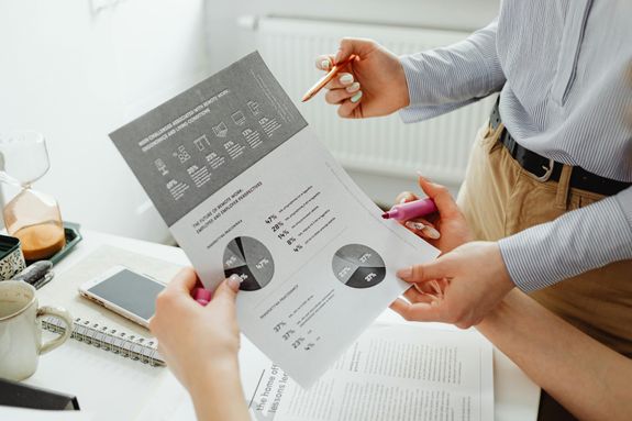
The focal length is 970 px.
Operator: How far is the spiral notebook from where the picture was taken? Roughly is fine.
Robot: The camera sees the spiral notebook at a depth of 44 inches.
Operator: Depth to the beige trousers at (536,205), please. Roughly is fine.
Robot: The camera sees the beige trousers at (536,205) at a depth of 44 inches.
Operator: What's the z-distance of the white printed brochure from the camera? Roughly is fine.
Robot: From where the picture was taken, the white printed brochure is about 38 inches away.
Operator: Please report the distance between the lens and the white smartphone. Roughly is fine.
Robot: The picture puts the white smartphone at a depth of 45 inches.
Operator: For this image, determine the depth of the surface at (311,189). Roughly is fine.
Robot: From the lens, the surface at (311,189) is about 40 inches away.
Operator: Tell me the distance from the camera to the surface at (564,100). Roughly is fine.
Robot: The distance from the camera to the surface at (564,100) comes out to 42 inches.
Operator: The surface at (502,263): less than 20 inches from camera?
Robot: No
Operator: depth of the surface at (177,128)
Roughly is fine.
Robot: In camera coordinates, the surface at (177,128) has a depth of 37 inches.
